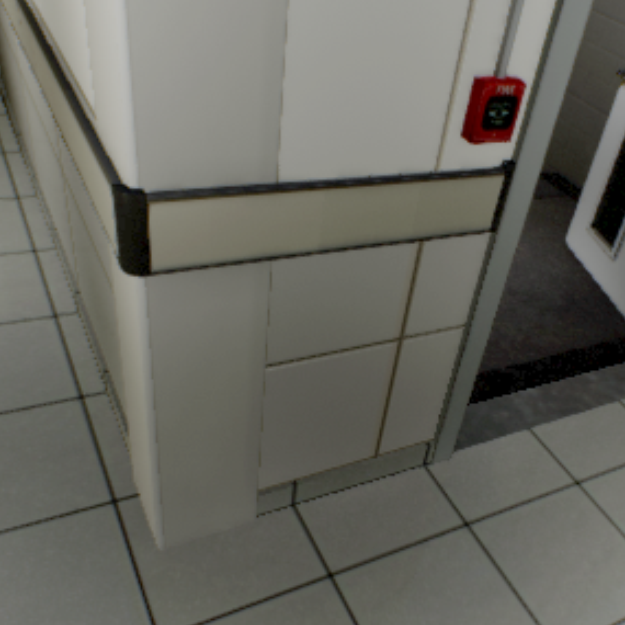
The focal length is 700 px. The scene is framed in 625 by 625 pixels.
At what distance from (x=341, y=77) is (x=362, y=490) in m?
1.38

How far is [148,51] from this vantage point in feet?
4.28

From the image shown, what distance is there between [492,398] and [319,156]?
1.55 meters

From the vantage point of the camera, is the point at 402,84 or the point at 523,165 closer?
the point at 402,84

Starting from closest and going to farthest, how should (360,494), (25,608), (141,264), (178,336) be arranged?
(141,264), (178,336), (25,608), (360,494)

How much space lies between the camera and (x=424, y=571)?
2.09 metres

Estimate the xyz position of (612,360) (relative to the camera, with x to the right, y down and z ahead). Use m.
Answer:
(1.39, 0.23, 3.06)

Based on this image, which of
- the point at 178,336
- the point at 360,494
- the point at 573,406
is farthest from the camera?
the point at 573,406

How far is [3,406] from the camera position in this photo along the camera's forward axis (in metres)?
2.54

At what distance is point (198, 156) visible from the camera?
57.1 inches

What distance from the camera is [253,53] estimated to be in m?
1.38

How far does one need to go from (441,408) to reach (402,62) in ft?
3.91

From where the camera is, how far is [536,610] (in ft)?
6.53

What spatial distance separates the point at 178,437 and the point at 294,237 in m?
0.63

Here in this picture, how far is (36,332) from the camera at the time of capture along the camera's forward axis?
2.88 meters

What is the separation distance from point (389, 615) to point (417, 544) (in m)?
0.27

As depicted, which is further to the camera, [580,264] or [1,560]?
[580,264]

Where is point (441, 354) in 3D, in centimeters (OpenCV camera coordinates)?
(41, 14, 216)

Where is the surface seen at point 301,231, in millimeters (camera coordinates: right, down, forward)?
(-12, -175, 1615)

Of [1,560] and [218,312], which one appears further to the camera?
[1,560]

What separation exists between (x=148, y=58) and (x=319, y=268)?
2.09 feet

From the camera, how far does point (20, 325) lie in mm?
2903

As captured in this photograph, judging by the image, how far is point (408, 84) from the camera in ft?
5.15
